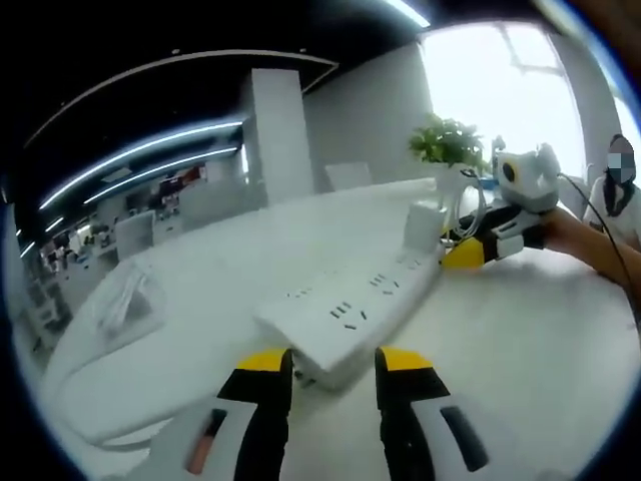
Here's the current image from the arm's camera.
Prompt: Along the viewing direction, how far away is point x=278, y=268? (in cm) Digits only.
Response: 25.0

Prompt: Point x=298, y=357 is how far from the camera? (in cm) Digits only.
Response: 11.2

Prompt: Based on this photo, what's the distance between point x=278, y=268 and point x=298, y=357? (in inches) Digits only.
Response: 5.9

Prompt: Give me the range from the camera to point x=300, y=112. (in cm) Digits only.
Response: 241.1

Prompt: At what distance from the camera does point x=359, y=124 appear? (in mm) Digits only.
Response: 2654

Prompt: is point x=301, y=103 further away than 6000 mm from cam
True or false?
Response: False.

